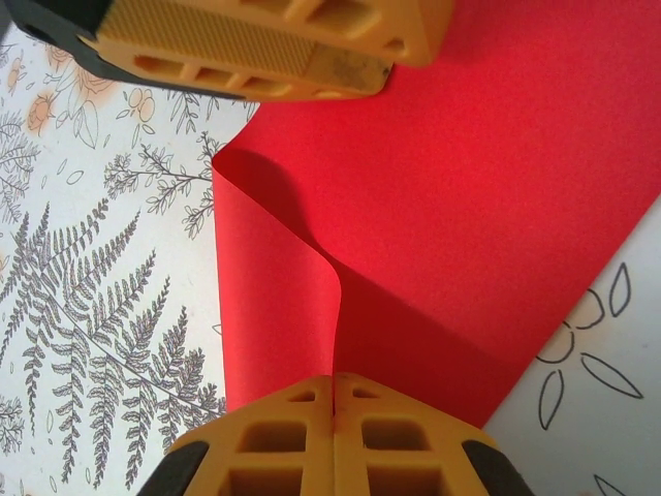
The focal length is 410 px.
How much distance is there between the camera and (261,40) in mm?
84

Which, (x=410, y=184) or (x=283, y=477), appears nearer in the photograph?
(x=283, y=477)

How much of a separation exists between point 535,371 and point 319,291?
5.1 cm

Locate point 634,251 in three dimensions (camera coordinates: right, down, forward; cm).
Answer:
(5.4, 0.1, 7.2)

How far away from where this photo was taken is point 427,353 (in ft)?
0.287

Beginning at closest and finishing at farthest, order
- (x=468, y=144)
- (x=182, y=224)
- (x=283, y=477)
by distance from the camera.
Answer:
(x=283, y=477) → (x=468, y=144) → (x=182, y=224)

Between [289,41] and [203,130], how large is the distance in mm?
59

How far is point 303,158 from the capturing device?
110mm

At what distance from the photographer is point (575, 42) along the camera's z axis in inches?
3.10

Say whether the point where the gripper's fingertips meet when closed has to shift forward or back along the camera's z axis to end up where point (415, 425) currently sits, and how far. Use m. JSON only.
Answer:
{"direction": "back", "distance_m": 0.022}

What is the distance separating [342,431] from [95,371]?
121mm

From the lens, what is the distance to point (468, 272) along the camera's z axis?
0.279ft

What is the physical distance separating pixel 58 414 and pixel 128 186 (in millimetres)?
93

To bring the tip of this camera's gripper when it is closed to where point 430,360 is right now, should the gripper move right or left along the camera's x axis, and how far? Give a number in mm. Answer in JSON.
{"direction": "right", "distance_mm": 21}

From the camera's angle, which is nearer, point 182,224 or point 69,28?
point 69,28

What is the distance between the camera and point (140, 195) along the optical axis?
148 mm

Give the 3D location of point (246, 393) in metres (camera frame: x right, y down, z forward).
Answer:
(-0.023, 0.039, 0.110)

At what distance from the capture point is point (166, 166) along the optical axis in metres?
0.143

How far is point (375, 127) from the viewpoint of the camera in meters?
0.100

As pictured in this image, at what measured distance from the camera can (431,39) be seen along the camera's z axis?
0.072 meters

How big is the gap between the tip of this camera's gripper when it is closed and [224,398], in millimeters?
39

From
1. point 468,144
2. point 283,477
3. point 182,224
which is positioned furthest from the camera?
point 182,224

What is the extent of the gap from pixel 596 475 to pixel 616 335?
2.5 cm

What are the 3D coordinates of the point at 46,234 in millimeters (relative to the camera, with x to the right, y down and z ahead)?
(-127, -6, 180)

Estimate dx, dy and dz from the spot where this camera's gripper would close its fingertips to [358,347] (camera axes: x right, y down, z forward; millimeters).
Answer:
(6, -10, 2)

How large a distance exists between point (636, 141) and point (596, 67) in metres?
0.016
